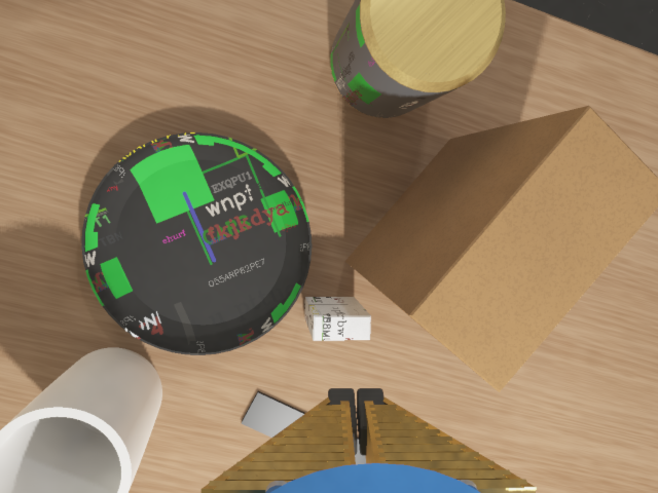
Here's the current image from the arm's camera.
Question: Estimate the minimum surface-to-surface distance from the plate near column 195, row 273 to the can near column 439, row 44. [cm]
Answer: 6.5

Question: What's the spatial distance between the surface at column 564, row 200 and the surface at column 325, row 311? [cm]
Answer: 16.1

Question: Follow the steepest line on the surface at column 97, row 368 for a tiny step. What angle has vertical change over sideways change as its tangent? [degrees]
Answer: 88

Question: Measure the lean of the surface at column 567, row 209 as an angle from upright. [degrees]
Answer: 90

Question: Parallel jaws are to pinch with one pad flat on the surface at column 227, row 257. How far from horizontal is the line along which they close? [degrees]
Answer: 90

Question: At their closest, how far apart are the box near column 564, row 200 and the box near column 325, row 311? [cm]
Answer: 1.5

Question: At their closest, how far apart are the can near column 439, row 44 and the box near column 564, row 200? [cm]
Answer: 3.3

